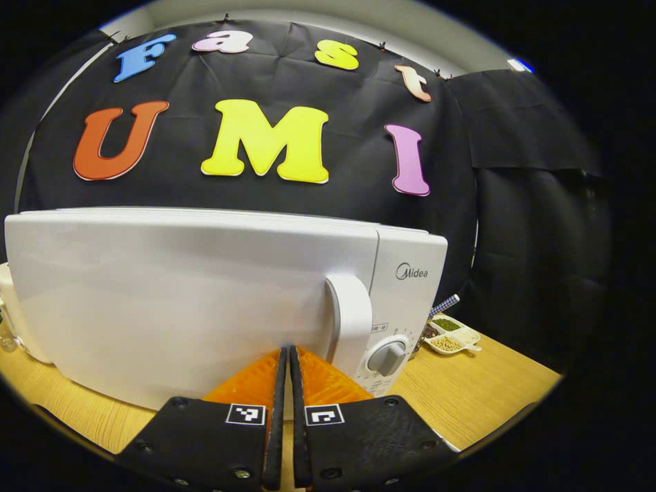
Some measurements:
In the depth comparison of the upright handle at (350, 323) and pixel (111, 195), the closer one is the upright handle at (350, 323).
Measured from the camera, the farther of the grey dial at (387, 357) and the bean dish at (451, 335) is the bean dish.
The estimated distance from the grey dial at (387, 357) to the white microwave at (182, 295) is 158mm.
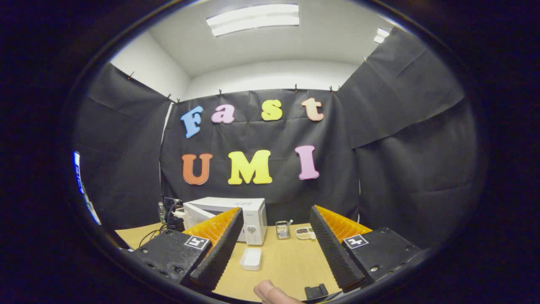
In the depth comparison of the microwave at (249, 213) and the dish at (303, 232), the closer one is the microwave.
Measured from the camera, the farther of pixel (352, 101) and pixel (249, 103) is pixel (249, 103).
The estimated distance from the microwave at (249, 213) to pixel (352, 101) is 1213mm.
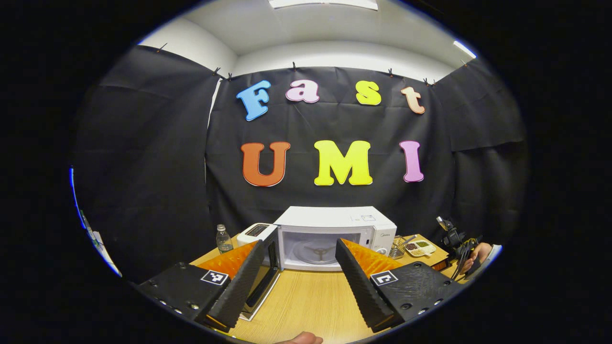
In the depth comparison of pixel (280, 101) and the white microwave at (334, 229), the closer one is the white microwave at (334, 229).
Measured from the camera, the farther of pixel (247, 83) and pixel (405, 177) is pixel (247, 83).
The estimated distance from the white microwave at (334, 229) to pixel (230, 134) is 867mm.
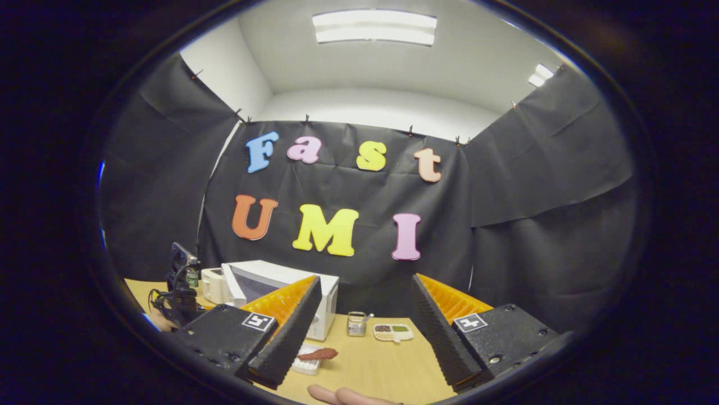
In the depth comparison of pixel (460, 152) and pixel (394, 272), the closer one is pixel (394, 272).
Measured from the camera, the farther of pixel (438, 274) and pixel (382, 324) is pixel (438, 274).
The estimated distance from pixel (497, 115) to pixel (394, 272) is 2603mm.
